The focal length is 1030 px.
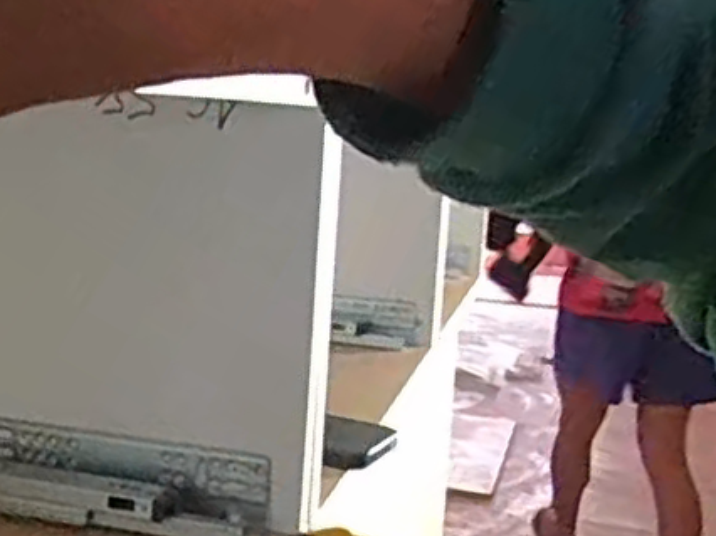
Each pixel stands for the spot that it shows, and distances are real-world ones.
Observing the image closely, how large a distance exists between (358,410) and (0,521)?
55.0 centimetres

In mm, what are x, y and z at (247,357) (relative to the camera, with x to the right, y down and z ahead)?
(-67, 54, 613)

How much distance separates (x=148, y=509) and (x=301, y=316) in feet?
0.47

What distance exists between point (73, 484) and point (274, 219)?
19.8 centimetres

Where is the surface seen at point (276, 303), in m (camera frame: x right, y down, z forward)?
(-0.048, 0.021, 0.594)

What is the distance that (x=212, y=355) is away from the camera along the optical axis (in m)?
0.62

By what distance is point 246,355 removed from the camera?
0.61 m

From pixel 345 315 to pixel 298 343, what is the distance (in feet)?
1.76

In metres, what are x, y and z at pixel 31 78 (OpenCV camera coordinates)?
(-0.060, -0.035, 0.187)

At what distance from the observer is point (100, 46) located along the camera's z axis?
0.622 feet

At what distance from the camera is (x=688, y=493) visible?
2256mm

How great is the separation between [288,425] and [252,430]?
1.03 inches

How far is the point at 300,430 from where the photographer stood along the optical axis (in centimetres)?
60.7

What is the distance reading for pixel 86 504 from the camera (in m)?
0.59

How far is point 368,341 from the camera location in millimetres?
1123

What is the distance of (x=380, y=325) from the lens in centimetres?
113.6

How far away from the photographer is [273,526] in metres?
0.61

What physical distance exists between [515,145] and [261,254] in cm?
34.3
